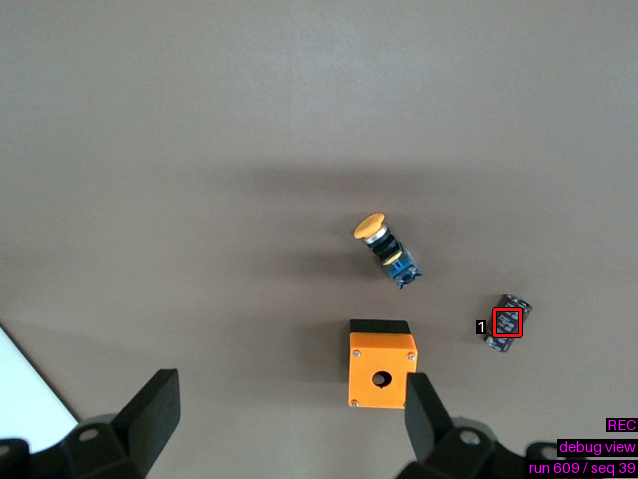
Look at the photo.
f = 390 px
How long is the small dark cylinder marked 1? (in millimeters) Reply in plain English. In real life, the small dark cylinder marked 1 is about 67mm long.
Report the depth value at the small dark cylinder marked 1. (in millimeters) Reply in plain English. The small dark cylinder marked 1 sits 434mm from the camera.
